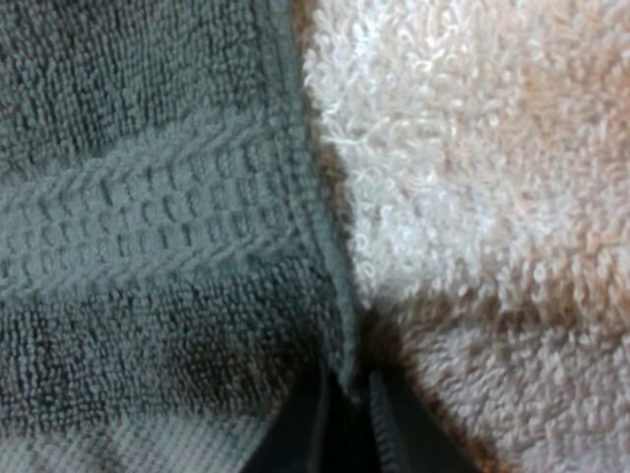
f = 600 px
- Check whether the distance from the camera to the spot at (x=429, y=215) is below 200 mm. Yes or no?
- yes
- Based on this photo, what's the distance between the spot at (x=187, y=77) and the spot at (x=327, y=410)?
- 66 mm
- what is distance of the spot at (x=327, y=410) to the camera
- 93 mm
